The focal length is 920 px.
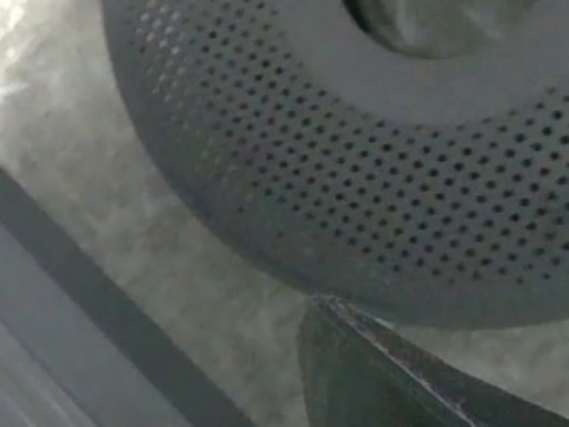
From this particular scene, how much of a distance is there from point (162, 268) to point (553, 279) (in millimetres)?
155

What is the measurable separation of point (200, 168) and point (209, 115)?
0.054ft

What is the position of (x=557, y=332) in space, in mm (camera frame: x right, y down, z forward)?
(84, 38, 323)

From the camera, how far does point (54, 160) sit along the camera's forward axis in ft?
1.213

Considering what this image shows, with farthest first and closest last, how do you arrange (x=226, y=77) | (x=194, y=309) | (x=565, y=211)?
1. (x=194, y=309)
2. (x=226, y=77)
3. (x=565, y=211)

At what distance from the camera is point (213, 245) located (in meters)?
0.354

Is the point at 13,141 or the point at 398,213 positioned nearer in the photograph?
the point at 398,213

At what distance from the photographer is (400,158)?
0.265m

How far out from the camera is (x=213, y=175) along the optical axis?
28.1 cm

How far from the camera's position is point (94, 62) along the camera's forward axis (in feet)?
1.178

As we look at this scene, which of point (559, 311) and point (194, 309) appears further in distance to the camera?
point (194, 309)

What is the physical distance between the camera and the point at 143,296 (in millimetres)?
365

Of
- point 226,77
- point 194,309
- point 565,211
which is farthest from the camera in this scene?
point 194,309

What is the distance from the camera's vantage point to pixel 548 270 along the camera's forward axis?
0.846ft

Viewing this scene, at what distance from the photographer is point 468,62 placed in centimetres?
25.8

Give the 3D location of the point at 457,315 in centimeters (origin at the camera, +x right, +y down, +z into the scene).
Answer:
(4.4, 2.7, 26.6)

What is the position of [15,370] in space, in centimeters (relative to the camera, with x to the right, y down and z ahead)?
(-4.3, 2.5, 14.3)

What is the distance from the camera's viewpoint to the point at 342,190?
0.887 feet

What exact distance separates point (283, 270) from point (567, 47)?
0.313ft

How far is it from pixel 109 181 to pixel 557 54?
18.0 centimetres

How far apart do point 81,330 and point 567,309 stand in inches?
5.90
